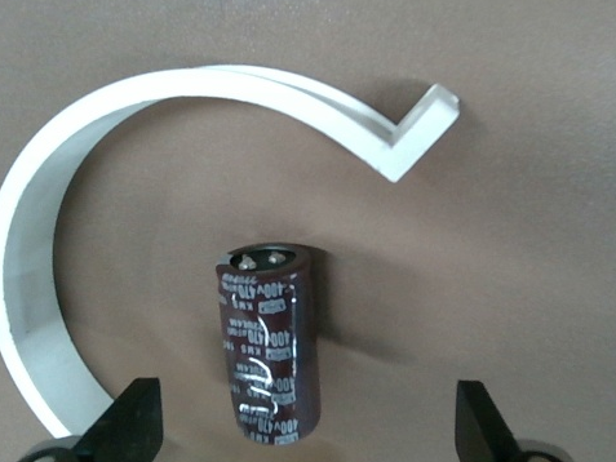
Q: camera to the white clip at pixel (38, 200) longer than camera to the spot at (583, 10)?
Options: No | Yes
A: Yes
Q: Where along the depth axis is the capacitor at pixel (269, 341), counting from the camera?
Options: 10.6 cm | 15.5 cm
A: 15.5 cm
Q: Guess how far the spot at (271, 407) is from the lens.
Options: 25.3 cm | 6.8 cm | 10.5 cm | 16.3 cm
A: 16.3 cm
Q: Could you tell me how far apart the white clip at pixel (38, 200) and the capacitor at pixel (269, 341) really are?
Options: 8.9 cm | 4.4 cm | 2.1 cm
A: 8.9 cm
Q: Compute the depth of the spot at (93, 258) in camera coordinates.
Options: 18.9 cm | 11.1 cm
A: 18.9 cm
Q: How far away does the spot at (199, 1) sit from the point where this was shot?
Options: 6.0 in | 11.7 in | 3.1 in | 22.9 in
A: 6.0 in
